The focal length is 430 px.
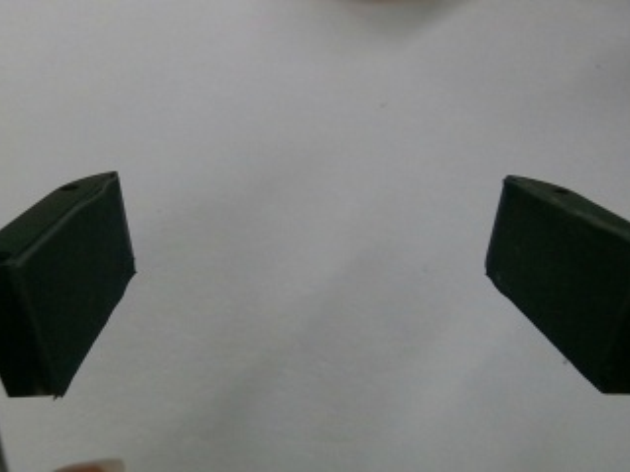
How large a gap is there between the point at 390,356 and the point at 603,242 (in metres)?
0.098

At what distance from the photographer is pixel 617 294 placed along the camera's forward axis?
7.0 centimetres

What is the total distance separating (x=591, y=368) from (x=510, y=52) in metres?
0.228

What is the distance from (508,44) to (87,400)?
280mm

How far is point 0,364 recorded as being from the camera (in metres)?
0.065

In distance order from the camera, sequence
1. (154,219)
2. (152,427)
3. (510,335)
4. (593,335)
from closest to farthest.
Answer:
(593,335), (152,427), (510,335), (154,219)

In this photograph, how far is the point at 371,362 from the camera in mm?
157

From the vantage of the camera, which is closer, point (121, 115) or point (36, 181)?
point (36, 181)

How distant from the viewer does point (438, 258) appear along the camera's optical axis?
0.591 ft

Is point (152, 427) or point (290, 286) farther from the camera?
point (290, 286)

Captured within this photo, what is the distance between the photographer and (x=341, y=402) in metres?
0.149

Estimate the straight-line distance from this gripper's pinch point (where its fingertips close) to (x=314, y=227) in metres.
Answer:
0.080

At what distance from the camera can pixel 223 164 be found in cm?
20.6

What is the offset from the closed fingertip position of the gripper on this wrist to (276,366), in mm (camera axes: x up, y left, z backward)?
(-52, 11, -47)

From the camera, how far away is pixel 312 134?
216mm

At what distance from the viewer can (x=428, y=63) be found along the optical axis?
9.66 inches

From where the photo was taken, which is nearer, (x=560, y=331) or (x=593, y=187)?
(x=560, y=331)

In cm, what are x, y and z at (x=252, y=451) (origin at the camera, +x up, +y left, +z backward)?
(-7.2, 2.1, -14.0)

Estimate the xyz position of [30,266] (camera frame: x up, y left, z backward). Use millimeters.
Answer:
(-5, 44, -63)

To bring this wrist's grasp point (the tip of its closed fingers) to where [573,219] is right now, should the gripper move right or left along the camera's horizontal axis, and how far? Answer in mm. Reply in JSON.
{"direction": "right", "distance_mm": 48}

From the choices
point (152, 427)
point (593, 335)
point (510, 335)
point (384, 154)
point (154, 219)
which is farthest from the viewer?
point (384, 154)

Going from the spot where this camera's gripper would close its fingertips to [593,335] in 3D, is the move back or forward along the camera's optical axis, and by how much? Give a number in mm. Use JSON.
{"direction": "back", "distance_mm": 34}

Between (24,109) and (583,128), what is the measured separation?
0.294 m

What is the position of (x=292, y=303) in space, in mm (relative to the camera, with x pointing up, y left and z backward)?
(-27, 9, -168)

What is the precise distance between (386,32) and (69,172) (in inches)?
7.75

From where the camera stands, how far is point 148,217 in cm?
18.8

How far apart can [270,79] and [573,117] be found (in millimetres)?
159
